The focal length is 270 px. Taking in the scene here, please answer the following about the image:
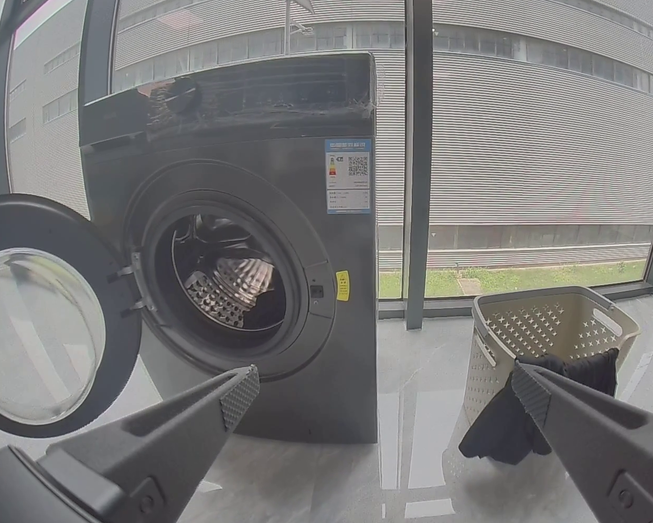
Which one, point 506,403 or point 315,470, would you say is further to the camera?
point 315,470

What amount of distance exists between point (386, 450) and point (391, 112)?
41.81 inches

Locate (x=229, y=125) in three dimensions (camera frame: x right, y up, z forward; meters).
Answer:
(-0.150, 0.197, 0.373)

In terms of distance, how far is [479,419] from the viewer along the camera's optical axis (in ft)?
1.50

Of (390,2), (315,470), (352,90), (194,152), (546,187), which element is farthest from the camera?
(546,187)

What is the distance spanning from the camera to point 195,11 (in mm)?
846

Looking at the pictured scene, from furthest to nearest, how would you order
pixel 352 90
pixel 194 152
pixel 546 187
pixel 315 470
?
pixel 546 187, pixel 315 470, pixel 194 152, pixel 352 90

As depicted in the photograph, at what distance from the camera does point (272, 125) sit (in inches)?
14.35

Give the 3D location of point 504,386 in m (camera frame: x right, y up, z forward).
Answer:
(0.326, -0.249, 0.427)

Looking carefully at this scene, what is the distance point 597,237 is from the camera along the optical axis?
90.2cm

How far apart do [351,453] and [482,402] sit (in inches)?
13.72

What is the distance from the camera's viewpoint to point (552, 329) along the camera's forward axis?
61.2 centimetres

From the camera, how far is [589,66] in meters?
0.61

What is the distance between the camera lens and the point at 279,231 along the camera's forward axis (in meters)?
0.44

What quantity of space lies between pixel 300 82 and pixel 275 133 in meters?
0.08

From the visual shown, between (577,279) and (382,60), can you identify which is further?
(577,279)

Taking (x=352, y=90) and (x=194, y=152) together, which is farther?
(x=194, y=152)

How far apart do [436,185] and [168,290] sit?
3.032 feet

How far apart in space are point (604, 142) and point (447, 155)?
782mm

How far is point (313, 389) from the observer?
559 millimetres

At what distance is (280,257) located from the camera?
1.497ft

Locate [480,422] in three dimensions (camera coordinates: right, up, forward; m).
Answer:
(0.294, -0.336, 0.454)

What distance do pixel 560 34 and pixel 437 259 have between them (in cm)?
110.3
